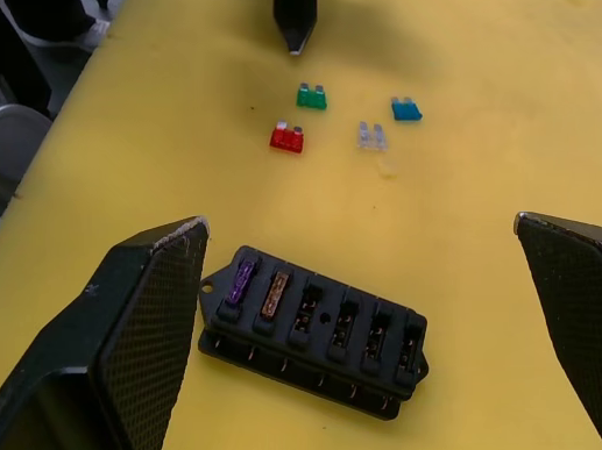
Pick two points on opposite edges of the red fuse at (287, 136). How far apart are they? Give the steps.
Actual size ≈ 1.7 cm
Edges: (272, 132), (303, 140)
Apparent size = √((303 - 272)² + (140 - 132)²) = 32 px
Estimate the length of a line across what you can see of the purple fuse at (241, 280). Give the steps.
Actual size ≈ 2.0 cm
Edges: (232, 303), (250, 259)
Apparent size = √((250 - 232)² + (303 - 259)²) = 48 px
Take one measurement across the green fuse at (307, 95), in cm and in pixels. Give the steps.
Actual size ≈ 1.7 cm
Edges: (297, 94), (325, 98)
Apparent size = √((325 - 297)² + (98 - 94)²) = 28 px
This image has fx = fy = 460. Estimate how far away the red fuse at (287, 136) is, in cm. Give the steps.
Distance from the camera = focal length × actual size / apparent size = 460 × 1.7 / 32 = 24.4 cm
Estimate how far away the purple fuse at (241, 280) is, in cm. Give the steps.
Distance from the camera = focal length × actual size / apparent size = 460 × 2.0 / 48 = 19.2 cm
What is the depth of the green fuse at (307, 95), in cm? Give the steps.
Distance from the camera = focal length × actual size / apparent size = 460 × 1.7 / 28 = 27.9 cm
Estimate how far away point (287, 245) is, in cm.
22.6
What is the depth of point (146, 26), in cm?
27.0
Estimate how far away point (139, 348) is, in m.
0.066
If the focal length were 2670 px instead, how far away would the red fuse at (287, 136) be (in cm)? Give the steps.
Distance from the camera = focal length × actual size / apparent size = 2670 × 1.7 / 32 = 141.8 cm
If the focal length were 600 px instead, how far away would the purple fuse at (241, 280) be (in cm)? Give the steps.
Distance from the camera = focal length × actual size / apparent size = 600 × 2.0 / 48 = 25.0 cm
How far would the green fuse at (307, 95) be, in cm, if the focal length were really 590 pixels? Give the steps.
Distance from the camera = focal length × actual size / apparent size = 590 × 1.7 / 28 = 35.8 cm
